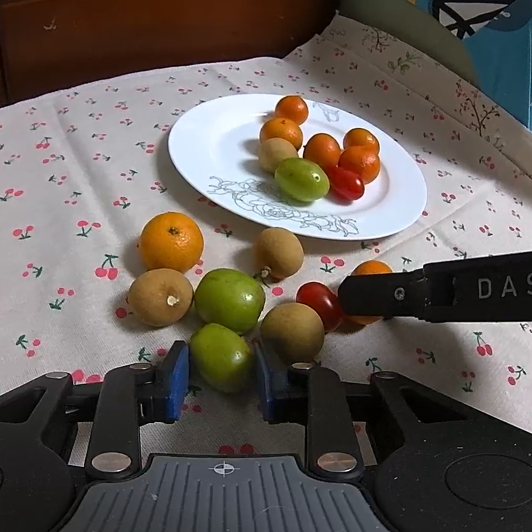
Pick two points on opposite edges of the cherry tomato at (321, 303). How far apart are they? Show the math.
Real span ≈ 2.6 cm
Opposite edges: (303, 285), (340, 323)
Apparent span = √((340 − 303)² + (323 − 285)²) = 53 px
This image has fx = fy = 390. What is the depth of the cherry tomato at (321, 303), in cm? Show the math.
Distance from the camera = focal length × real span / apparent span = 390 × 2.6 / 53 = 19.1 cm
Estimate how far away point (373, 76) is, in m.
0.404
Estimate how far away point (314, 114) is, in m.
0.345
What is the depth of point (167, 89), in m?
0.367
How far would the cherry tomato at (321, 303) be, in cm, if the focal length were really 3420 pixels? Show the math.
Distance from the camera = focal length × real span / apparent span = 3420 × 2.6 / 53 = 167.8 cm
